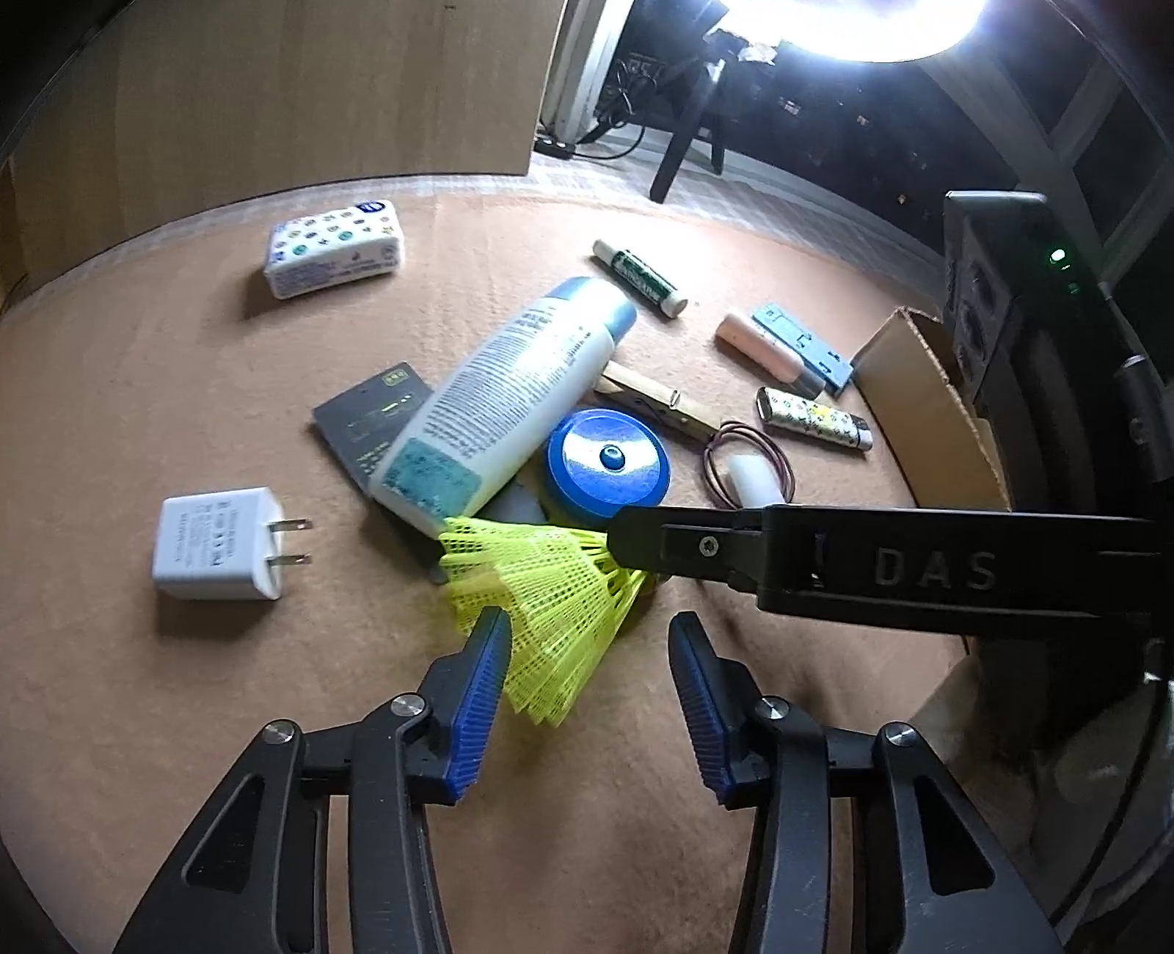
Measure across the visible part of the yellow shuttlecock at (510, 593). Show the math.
Physical size ≈ 5.6 cm
Endpoints: (444, 554), (606, 651)
Apparent size = √((606 − 444)² + (651 − 554)²) = 189 px
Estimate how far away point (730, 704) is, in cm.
7.8
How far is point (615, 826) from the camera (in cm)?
12.3
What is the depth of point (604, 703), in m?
0.143
